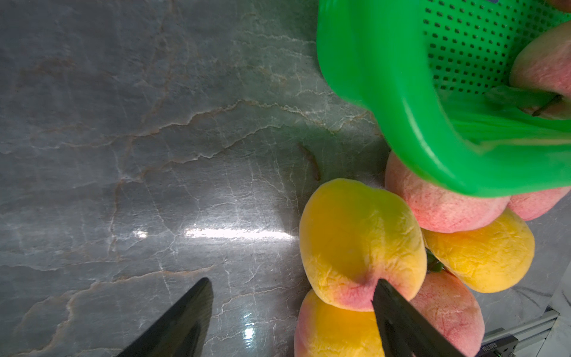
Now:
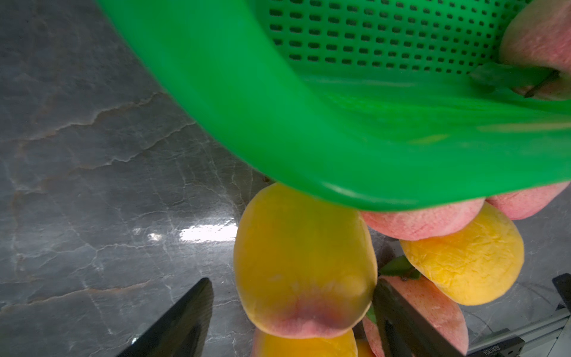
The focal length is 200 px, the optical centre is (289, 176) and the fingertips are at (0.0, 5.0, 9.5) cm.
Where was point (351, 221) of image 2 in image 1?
[406, 212]
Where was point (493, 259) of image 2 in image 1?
[511, 251]
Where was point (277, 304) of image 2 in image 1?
[349, 273]
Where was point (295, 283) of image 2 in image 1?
[366, 257]
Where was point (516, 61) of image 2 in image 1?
[526, 85]
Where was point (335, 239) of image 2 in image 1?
[398, 226]
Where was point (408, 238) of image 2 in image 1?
[445, 231]
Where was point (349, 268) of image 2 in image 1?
[408, 250]
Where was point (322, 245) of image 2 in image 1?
[389, 230]
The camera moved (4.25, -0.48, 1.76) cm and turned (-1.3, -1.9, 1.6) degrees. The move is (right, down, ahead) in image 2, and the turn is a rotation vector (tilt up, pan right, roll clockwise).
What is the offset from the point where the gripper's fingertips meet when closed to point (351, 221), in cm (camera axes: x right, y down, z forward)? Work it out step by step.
Match in image 1: (406, 212)
Lens distortion: small
With the camera's turn undone = (406, 212) rotated by (1.3, 1.9, -1.6) degrees = (416, 205)
Shift in x = 416 - 351 = 65 px
Pixels from centre = 416 - 289 = 127 px
Depth = (focal length * move right - pixels from centre * move ahead) / shift = (200 * 4.25 - 127 * 1.76) / 65 = (850 - 223.52) / 65 = 626.48 / 65 = 9.6 cm
Right of the camera: about 3.0 cm
Down from the camera: about 2.0 cm
Offset = (right, down, depth) - fingertips = (3.0, 2.0, 9.6) - (0.0, 5.0, 9.5) = (3.0, -3.0, 0.1) cm
Would the fingertips close on that exact spot? no
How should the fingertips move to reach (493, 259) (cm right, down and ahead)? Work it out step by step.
Match in image 1: (511, 251)
Lens distortion: small
With the camera's turn undone = (511, 251) rotated by (1.3, 1.9, -1.6) degrees = (527, 242)
Shift in x = 527 - 493 = 34 px
Pixels from centre = 527 - 289 = 238 px
Depth = (focal length * move right - pixels from centre * move ahead) / shift = (200 * 4.25 - 238 * 1.76) / 34 = (850 - 418.88) / 34 = 431.12 / 34 = 12.7 cm
Right of the camera: about 13.1 cm
Down from the camera: about 4.9 cm
Offset = (right, down, depth) - fingertips = (13.1, 4.9, 12.7) - (0.0, 5.0, 9.5) = (13.1, -0.1, 3.2) cm
Would the fingertips close on that exact spot? no
